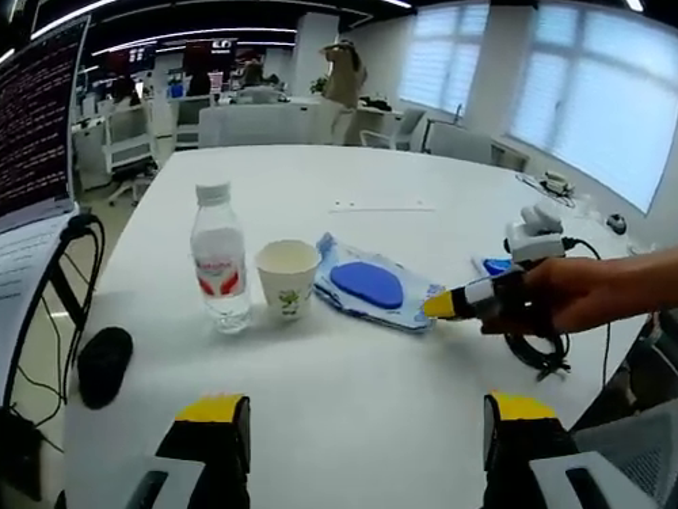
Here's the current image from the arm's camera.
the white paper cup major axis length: 8.9 cm
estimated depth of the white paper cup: 28.8 cm
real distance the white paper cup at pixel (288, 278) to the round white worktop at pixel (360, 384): 13.4 cm
